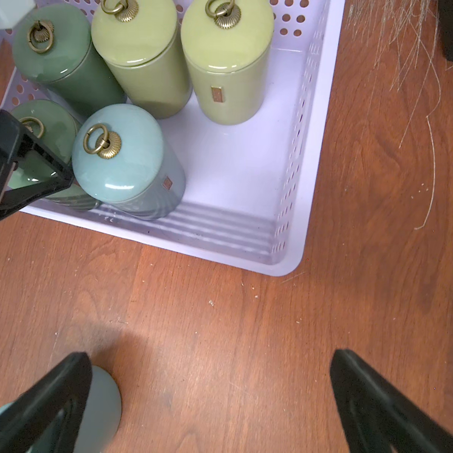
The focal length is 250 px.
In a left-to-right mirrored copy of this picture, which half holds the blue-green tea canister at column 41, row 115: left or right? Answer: right
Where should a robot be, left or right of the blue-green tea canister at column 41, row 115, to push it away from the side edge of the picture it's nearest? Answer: left
